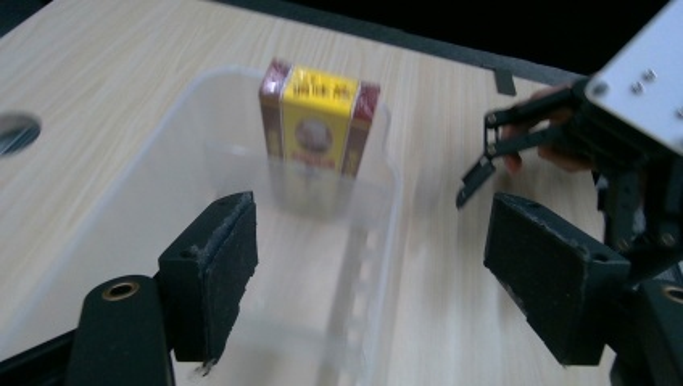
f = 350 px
From where this photo was taken, how far away is the spot at column 18, row 256 (mm)? No need to be exact. Don't use digits. -> two hundred thirty-seven millimetres
From where this photo was taken, how far away is the spot at column 306, row 18 (mm)? No need to be exact. Don't use digits. -> one thousand four hundred ten millimetres
From where this photo was taken, how far away is the spot at column 434, row 143 (mm)? No need to be exact. Don't use digits. -> three hundred forty-five millimetres
From where this photo was taken, how far away is the spot at column 126, row 68 (mm)? No need to be exact. Don't use digits. -> three hundred forty-nine millimetres
From where this photo was taken, how far away is the spot at column 74, row 155 (mm)? No need to be exact. Don't use digits. -> two hundred eighty-seven millimetres
From where this photo was taken, how far away is the spot at column 268, row 353 (mm)? No need to be exact. Don't use digits. -> two hundred twenty-one millimetres
Camera-to-spot at column 345, row 37 range (mm)? No need to be exact. Don't use digits. -> four hundred twenty-five millimetres
Based on this photo, what's the distance between the spot at column 434, row 143 and the spot at column 268, row 353 (mm)? No need to be exact. Don't use digits. -> two hundred thirty-nine millimetres
